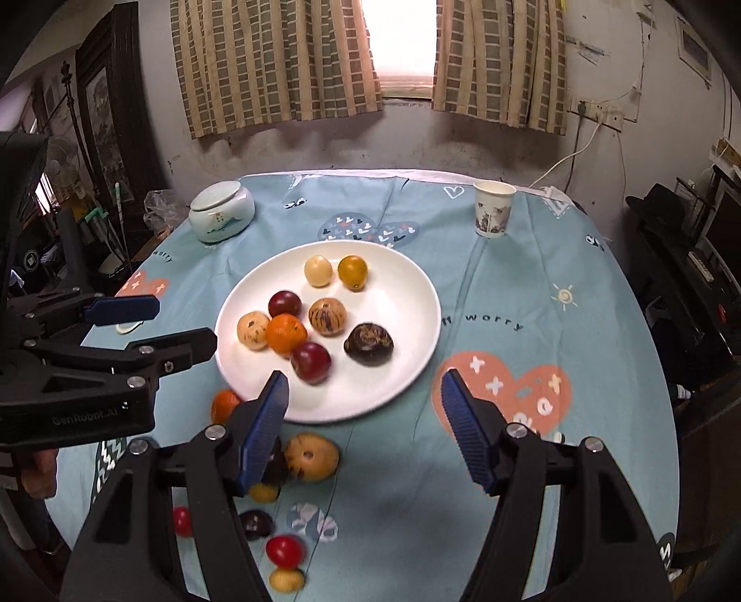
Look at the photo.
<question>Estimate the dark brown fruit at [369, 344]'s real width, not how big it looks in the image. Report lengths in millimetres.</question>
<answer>47</answer>
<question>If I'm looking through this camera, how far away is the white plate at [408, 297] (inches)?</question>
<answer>13.1</answer>
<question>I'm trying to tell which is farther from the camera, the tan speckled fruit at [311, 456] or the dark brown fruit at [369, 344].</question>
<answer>dark brown fruit</answer>
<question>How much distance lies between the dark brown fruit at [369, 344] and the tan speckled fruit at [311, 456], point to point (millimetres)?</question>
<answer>118</answer>
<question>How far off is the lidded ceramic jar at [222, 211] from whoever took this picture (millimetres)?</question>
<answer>440</answer>
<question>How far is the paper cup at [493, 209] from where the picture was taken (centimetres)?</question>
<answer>38.9</answer>
